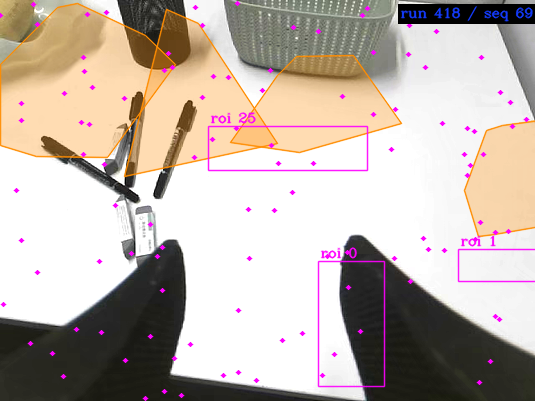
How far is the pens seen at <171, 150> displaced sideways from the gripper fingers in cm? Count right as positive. -9.0
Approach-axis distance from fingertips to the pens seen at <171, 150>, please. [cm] 29.7
